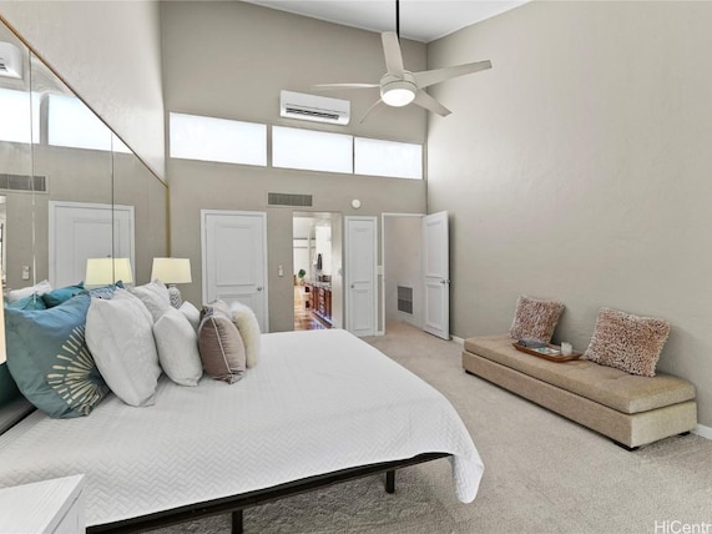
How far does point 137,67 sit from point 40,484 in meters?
3.61

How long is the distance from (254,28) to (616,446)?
6.37 metres

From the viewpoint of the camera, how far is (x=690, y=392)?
2.66 m

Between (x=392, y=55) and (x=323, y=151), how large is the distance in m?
2.99

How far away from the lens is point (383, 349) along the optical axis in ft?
16.7

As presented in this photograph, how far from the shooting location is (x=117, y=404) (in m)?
1.60

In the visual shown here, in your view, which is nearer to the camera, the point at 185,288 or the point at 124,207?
the point at 124,207

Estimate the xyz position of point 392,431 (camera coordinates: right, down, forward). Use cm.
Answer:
(17, 77, 166)

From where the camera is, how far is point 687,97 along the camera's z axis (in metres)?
2.74

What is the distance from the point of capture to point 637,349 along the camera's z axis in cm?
285

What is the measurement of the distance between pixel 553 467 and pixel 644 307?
1739mm

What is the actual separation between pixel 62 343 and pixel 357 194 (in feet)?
15.5

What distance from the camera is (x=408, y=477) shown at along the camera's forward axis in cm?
214

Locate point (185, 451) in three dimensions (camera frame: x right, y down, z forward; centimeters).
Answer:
(-66, 71, 137)

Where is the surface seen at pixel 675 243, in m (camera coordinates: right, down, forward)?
(2.59, -0.19, 2.84)

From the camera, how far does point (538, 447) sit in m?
2.50

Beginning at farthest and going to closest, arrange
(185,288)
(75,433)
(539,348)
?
(185,288) → (539,348) → (75,433)

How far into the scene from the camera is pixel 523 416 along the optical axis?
298 centimetres

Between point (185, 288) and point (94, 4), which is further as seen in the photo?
point (185, 288)

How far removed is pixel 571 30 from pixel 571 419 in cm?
384

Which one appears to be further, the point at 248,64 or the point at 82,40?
the point at 248,64

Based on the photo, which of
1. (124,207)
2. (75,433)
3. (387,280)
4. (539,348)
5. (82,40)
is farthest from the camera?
(387,280)

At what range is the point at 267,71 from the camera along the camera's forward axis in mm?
5221
